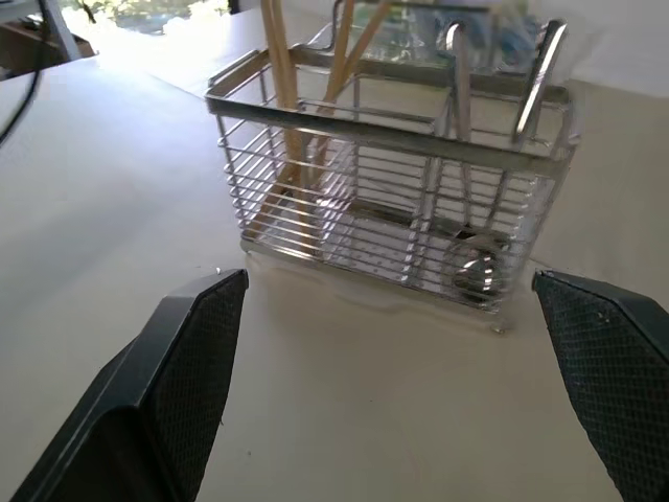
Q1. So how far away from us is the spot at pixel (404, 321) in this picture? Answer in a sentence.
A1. Along the camera's viewing axis, the spot at pixel (404, 321) is 291 millimeters out.

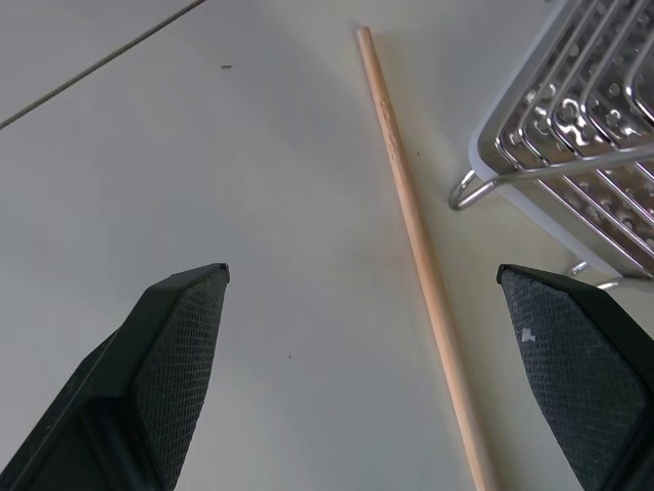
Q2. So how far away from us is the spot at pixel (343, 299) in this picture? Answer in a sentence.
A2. Along the camera's viewing axis, the spot at pixel (343, 299) is 133 millimeters out.

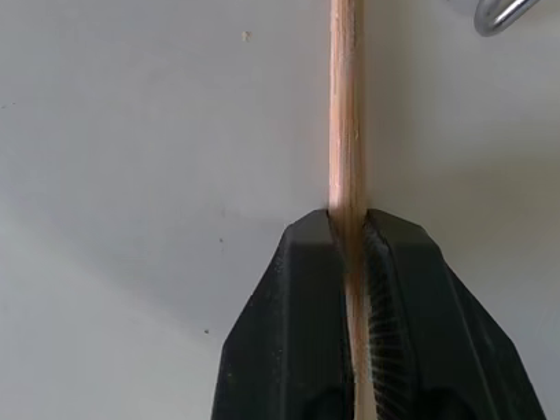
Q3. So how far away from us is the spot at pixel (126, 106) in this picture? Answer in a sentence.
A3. Along the camera's viewing axis, the spot at pixel (126, 106) is 94 millimeters out.

